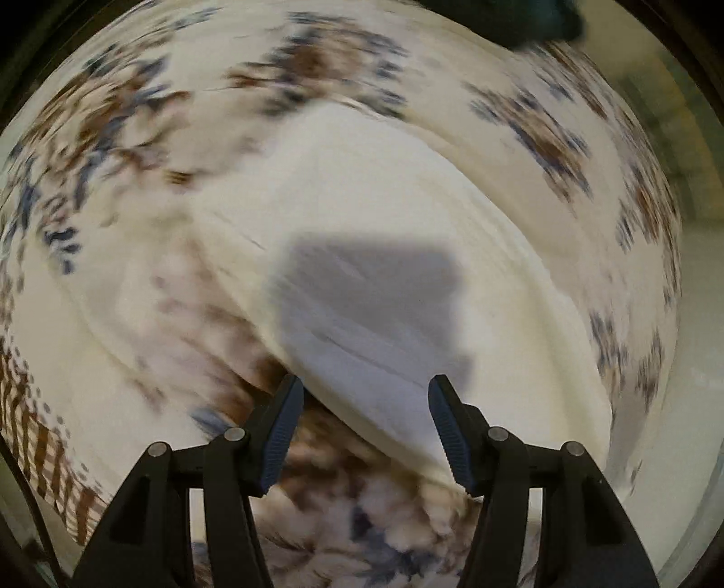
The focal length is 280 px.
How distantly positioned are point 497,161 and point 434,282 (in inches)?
6.75

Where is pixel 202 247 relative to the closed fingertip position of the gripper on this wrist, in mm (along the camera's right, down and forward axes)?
(-132, -84, 67)

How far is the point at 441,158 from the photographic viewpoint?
9.28 inches

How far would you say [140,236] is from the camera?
16.7 cm

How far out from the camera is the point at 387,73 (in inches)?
9.03

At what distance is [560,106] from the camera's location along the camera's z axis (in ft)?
1.011

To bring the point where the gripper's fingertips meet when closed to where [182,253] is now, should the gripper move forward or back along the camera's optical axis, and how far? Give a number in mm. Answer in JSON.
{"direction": "forward", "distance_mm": 62}

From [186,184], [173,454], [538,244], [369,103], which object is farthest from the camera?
[538,244]

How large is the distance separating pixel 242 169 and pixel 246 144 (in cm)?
2.4

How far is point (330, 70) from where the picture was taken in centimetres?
21.1

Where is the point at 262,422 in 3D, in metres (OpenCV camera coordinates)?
(-0.034, 0.039, 0.084)

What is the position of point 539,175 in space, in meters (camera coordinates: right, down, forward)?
(0.227, -0.169, 0.276)

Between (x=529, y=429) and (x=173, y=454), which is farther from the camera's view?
(x=529, y=429)

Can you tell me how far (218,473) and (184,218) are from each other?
20.0 centimetres

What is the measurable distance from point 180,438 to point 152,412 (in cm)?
3.7

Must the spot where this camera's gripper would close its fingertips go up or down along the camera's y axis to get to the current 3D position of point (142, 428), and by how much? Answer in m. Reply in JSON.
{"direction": "down", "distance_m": 0.083}

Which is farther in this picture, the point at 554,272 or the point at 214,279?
the point at 554,272

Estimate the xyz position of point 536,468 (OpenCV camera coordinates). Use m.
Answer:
(0.052, 0.048, 0.061)

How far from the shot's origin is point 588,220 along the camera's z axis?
300 millimetres

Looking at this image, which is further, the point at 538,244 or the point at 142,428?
the point at 538,244

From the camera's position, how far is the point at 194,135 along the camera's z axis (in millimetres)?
174

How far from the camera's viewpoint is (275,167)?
0.204m

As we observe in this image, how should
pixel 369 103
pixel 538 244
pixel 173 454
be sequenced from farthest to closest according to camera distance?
pixel 538 244, pixel 369 103, pixel 173 454

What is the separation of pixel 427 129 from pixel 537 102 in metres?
0.270

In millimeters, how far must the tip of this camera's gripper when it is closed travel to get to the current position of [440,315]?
124

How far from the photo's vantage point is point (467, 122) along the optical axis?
251 millimetres

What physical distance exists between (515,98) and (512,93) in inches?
0.46
